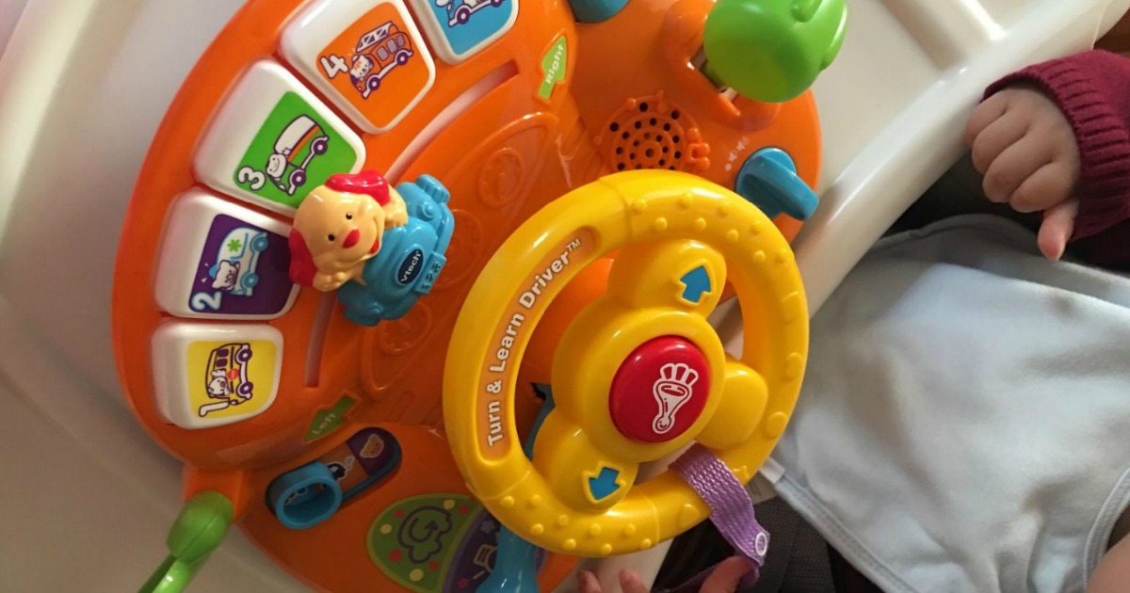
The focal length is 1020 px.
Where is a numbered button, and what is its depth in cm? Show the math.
Pixel: (275, 142)
Opposite edges: (200, 145), (361, 142)
Size in pixels = √((361 − 200)² + (145 − 142)²) = 161 px
Actual size ≈ 5.9 cm
Depth = focal length × actual size ÷ size in pixels = 1020 × 5.9 ÷ 161 = 37.4 cm
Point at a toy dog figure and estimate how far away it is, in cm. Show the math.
Pixel: (372, 243)
Opposite edges: (290, 259), (453, 226)
Size in pixels = √((453 − 290)² + (259 − 226)²) = 166 px
Actual size ≈ 6.3 cm
Depth = focal length × actual size ÷ size in pixels = 1020 × 6.3 ÷ 166 = 38.7 cm
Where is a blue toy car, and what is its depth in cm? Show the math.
Pixel: (403, 258)
Opposite edges: (363, 324), (445, 187)
Size in pixels = √((445 − 363)² + (324 − 187)²) = 160 px
Actual size ≈ 6.3 cm
Depth = focal length × actual size ÷ size in pixels = 1020 × 6.3 ÷ 160 = 40.2 cm
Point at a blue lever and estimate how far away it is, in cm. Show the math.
Pixel: (775, 185)
Opposite edges: (745, 163), (813, 211)
Size in pixels = √((813 − 745)² + (211 − 163)²) = 83 px
Actual size ≈ 4.2 cm
Depth = focal length × actual size ÷ size in pixels = 1020 × 4.2 ÷ 83 = 51.6 cm
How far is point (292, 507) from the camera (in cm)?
48.0
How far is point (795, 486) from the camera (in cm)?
62.1
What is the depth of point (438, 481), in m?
0.517
